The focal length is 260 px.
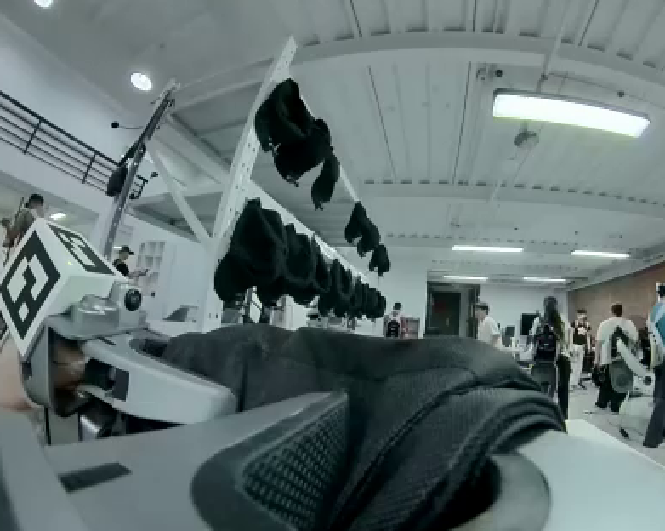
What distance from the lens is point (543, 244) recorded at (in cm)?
380.4

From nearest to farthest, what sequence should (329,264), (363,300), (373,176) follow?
(329,264) → (363,300) → (373,176)

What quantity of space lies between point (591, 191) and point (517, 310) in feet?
11.128

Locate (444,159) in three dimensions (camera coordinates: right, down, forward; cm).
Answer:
(115.9, -114.7, 242.7)

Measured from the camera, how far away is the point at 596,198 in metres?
2.122

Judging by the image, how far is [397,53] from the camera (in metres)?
1.252

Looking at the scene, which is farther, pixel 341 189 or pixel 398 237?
pixel 398 237

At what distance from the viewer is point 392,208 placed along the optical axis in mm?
3806

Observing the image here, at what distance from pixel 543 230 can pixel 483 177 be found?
6.630 ft

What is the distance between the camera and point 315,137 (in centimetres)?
78.7

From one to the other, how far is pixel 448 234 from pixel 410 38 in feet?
12.193

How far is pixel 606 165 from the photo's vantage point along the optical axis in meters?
1.646

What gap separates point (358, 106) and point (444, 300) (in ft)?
15.494

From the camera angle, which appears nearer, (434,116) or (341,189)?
(341,189)

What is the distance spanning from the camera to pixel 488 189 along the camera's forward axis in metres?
2.662

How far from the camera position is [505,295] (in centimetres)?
486.8

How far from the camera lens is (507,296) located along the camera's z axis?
4845mm

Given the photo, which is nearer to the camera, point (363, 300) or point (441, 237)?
point (363, 300)

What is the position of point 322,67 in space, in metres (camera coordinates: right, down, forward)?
(-0.113, -1.294, 1.460)

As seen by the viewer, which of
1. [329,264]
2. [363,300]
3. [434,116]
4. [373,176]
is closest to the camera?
[329,264]

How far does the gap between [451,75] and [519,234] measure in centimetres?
348.3

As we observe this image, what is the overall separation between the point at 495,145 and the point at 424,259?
3.358 meters

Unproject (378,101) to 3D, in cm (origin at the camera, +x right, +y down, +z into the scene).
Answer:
(33.7, -136.9, 189.7)
